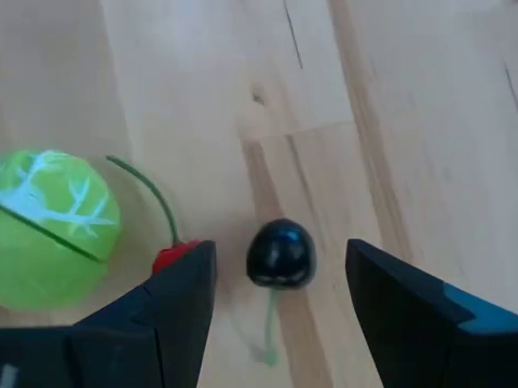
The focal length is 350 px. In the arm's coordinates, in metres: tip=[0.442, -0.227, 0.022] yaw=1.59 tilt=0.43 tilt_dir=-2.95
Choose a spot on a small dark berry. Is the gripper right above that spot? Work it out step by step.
Small dark berry: at (280, 255)
Going straight down, the gripper lands at: (285, 251)
Offset right in the image ≈ -0.001 m
Offset up in the image ≈ -0.002 m
Image right, in the arm's axes = (cos(yaw), sin(yaw)) = (cos(1.59), sin(1.59)) = (-0.019, 1.000)
Image up, in the arm's axes = (-sin(yaw), cos(yaw)) = (-1.000, -0.019)
Move = offset right × image right + offset up × image up = -0.001 × (-0.019, 1.000) + (-0.002) × (-1.000, -0.019) = (0.002, -0.001) m
Goal = tip + move = (0.442, -0.227) + (0.002, -0.001) = (0.444, -0.228) m
Distance to move = √(0.002² + (-0.001)²) = 0.002 m
Lined up (within 0.02 m)? 0.002 < 0.02, so yes
